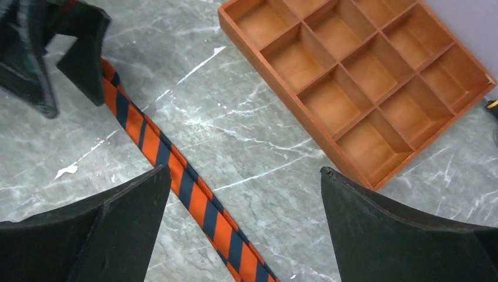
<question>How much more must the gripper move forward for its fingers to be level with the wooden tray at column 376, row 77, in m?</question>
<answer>0.263 m</answer>
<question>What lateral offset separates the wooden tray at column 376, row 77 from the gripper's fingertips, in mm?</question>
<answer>right 205 mm</answer>
